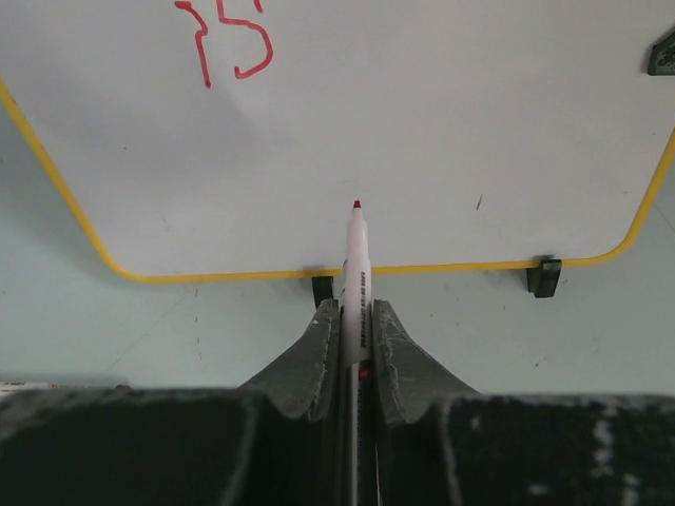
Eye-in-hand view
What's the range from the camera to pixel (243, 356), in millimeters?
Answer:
337 mm
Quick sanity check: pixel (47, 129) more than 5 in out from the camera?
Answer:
yes
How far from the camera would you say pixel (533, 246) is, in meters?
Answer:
0.290 m
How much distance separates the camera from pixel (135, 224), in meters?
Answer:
0.288 m
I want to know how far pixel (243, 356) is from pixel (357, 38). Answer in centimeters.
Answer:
23.0 cm
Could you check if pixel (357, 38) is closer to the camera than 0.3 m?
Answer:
yes
